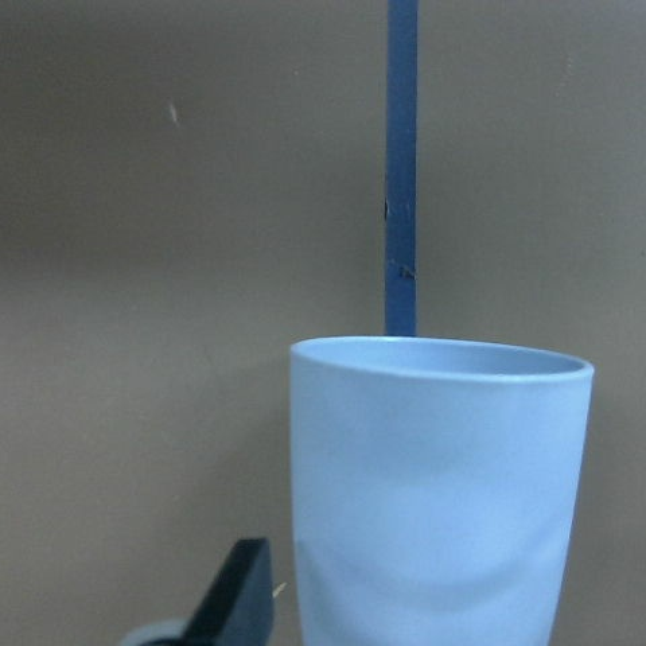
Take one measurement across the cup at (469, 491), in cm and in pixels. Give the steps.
True size ≈ 8.2 cm
Endpoints: (292, 491), (576, 491)
Size in the image = 576 − 292 = 284 px
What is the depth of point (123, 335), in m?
0.201
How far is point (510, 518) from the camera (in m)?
0.162
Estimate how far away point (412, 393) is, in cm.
14.9
